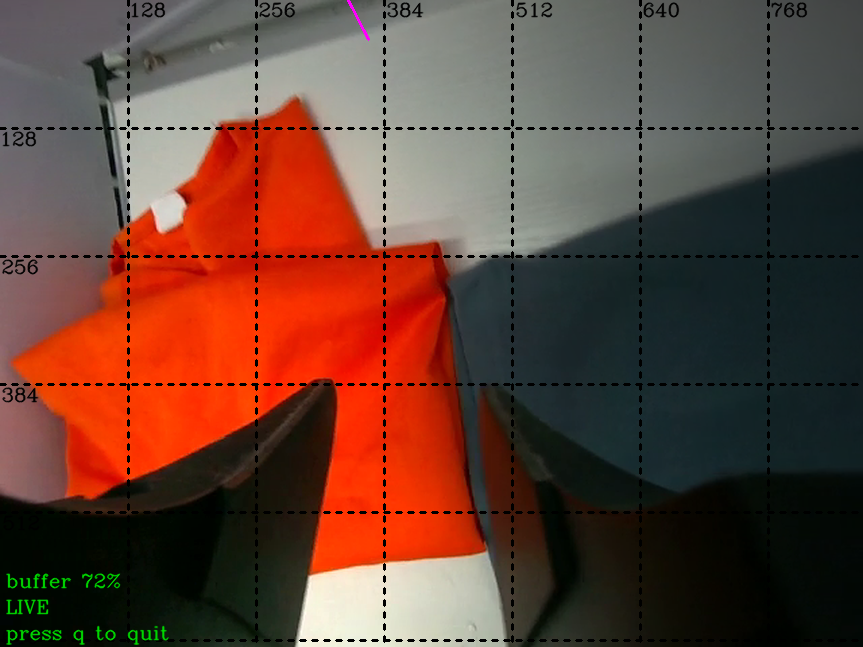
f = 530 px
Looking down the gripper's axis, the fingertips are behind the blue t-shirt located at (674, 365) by five centimetres.
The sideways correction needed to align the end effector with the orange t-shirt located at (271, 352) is seven centimetres left.
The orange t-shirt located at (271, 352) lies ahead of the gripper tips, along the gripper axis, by eight centimetres.
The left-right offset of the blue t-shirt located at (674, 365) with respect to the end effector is eleven centimetres right.
